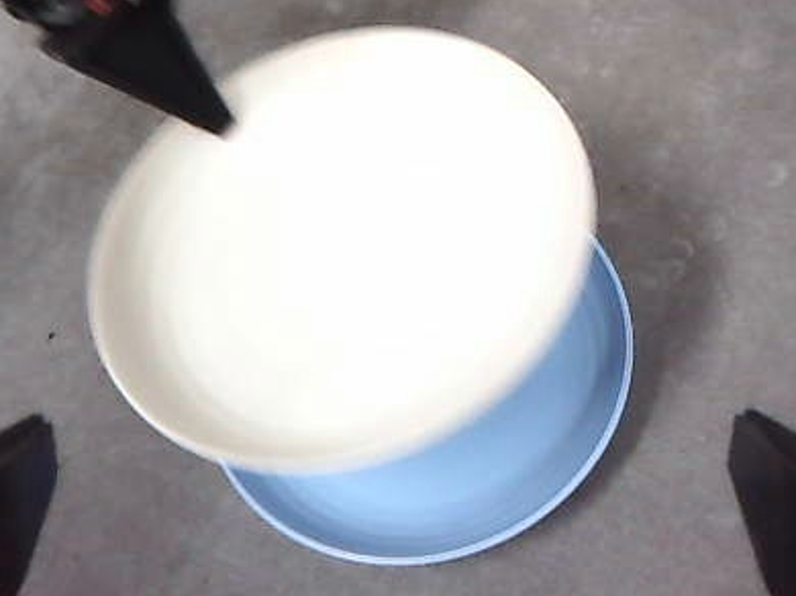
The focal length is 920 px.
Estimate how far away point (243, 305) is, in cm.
37.4
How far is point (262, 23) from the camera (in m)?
0.601
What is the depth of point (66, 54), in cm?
35.8
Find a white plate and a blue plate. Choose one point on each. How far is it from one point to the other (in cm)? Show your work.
White plate: pixel (345, 247), depth ≈ 37.9 cm
Blue plate: pixel (541, 448), depth ≈ 40.4 cm
Gap in the image plane ≈ 12.3 cm
Depth gap = 40.4 − 37.9 = 2.5 cm
Straight-line distance = √(gap in the image plane² + depth gap²) = √(12.3² + 2.5²) = 12.6 cm
